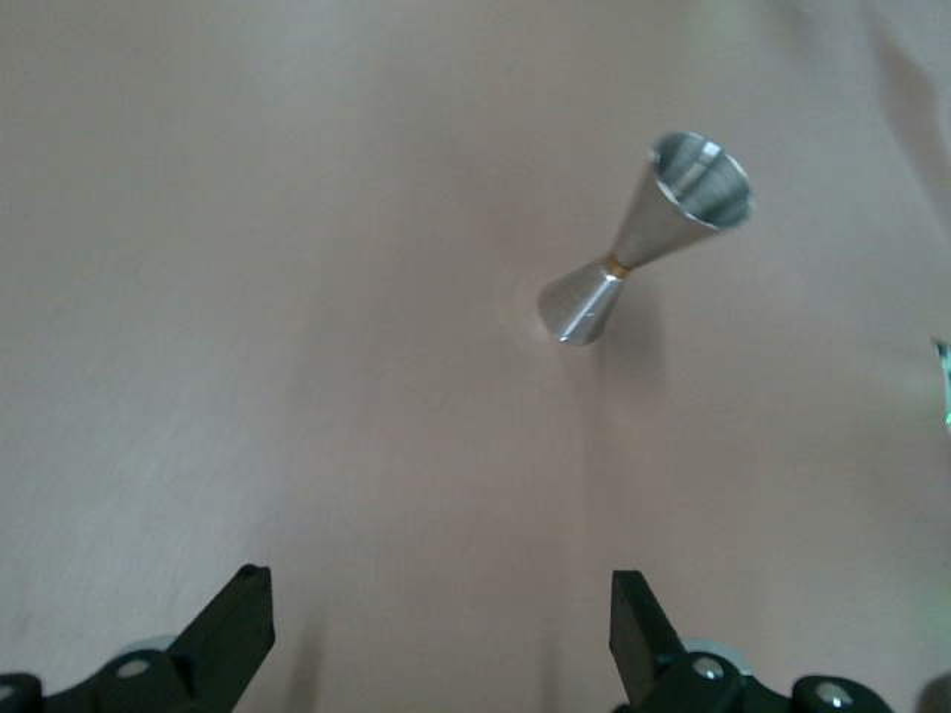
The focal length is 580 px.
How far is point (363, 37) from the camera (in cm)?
35.7
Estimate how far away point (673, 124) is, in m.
0.426
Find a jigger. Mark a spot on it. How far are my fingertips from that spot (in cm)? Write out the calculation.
Where the fingertips would meet: at (444, 580), depth ≈ 16.4 cm
Jigger: at (691, 196), depth ≈ 23.7 cm
Forward = object depth - fingertip depth = 23.7 - 16.4 = 7.3 cm
Right of the fingertips ≈ 9.8 cm
Down from the fingertips ≈ -13.1 cm
Straight-line distance = sqrt(forward^2 + right^2 + down^2) = sqrt(7.3^2 + 9.8^2 + (-13.1)^2) = 17.9 cm
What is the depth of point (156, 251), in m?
0.258
